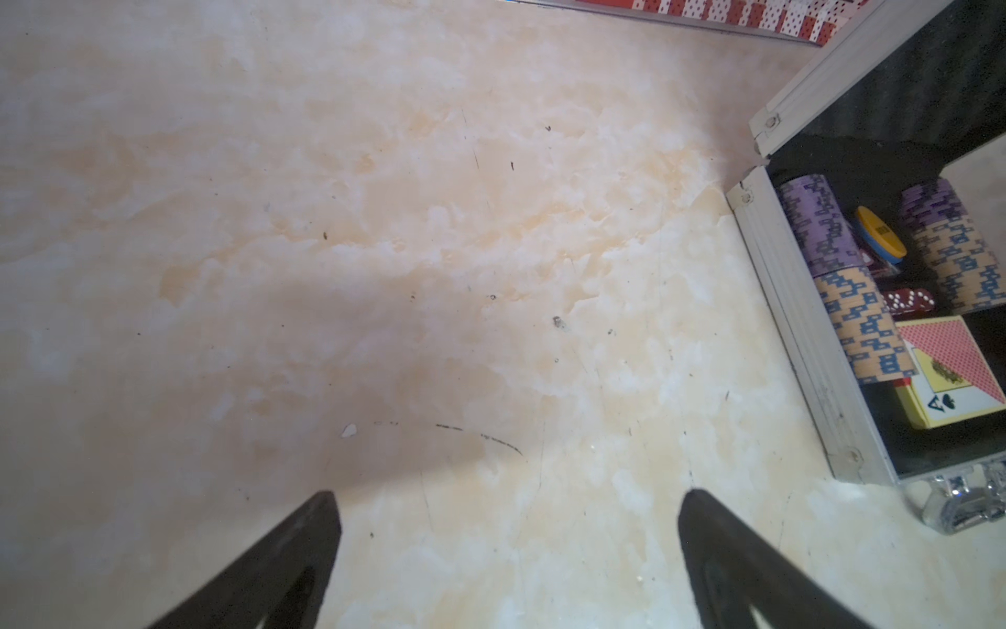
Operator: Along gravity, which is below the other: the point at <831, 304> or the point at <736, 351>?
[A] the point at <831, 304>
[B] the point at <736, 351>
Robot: [B] the point at <736, 351>
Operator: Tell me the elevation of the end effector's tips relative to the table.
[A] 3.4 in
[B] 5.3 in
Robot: [A] 3.4 in
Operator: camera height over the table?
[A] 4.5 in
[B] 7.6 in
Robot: [B] 7.6 in
